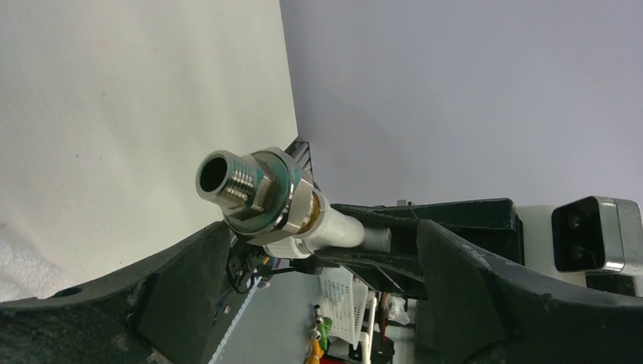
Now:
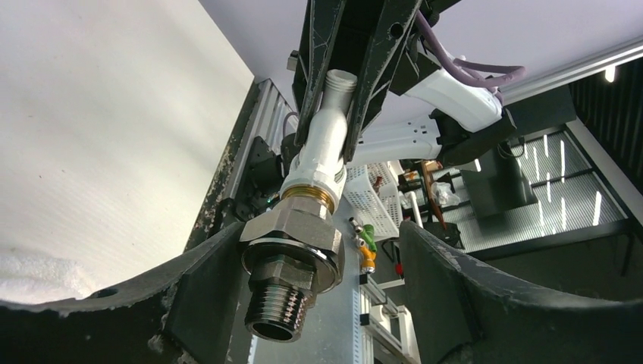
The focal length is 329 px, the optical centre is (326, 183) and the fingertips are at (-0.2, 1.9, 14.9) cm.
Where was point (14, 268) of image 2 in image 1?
[2, 262]
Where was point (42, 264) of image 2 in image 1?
[34, 266]
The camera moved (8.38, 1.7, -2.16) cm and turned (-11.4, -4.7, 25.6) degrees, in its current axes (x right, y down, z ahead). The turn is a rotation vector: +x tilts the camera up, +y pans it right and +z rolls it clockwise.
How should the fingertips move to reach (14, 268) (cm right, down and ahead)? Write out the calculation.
Same point in image 1: (2, 262)
Lens distortion: small
Without the rotation = (2, 262) rotated by (11.4, 4.7, -25.6) degrees = (111, 304)
Disparity in x = 111 - 14 = 97 px
Pixels from centre = 111 - 326 = -215 px
Depth = (focal length · move right - pixels from centre · move ahead) / disparity = (329 · 8.38 - (-215) · (-2.16)) / 97 = (2757.02 - 464.4) / 97 = 2292.62 / 97 = 23.6 cm
Right of the camera ≈ -22.7 cm
Down from the camera ≈ 6.3 cm
From the fingertips = (right, down, depth) - fingertips = (-22.7, 6.3, 23.6) - (-0.2, 1.9, 14.9) = (-22.5, 4.4, 8.7) cm
If I closed now, would that point be between the fingertips? no
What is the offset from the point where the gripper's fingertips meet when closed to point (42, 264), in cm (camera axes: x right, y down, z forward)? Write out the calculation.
Same point in image 1: (34, 266)
Lens distortion: small
Without the rotation = (34, 266) rotated by (11.4, 4.7, -25.6) degrees = (136, 296)
Disparity in x = 136 - 42 = 94 px
Pixels from centre = 136 - 326 = -190 px
Depth = (focal length · move right - pixels from centre · move ahead) / disparity = (329 · 8.38 - (-190) · (-2.16)) / 94 = (2757.02 - 410.4) / 94 = 2346.62 / 94 = 25.0 cm
Right of the camera ≈ -21.9 cm
Down from the camera ≈ 6.3 cm
From the fingertips = (right, down, depth) - fingertips = (-21.9, 6.3, 25.0) - (-0.2, 1.9, 14.9) = (-21.7, 4.4, 10.1) cm
If I closed now, would that point be between the fingertips? no
